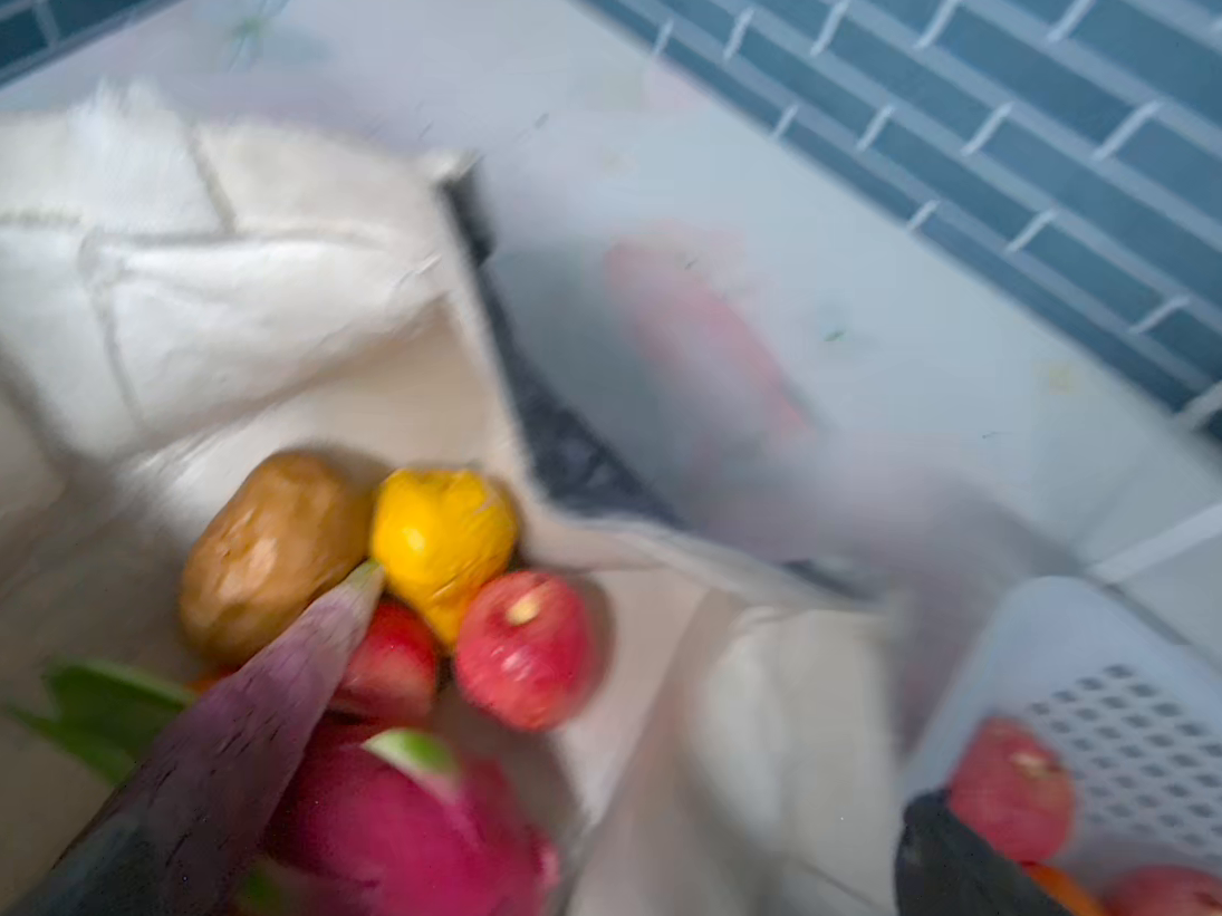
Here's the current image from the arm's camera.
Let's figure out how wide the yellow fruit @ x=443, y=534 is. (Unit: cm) 6.2 centimeters
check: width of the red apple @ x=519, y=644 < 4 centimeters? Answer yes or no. No
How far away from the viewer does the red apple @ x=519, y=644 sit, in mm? 305 millimeters
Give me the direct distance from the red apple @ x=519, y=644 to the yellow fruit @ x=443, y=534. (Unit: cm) 5.4 centimeters
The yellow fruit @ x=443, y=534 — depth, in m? 0.325 meters
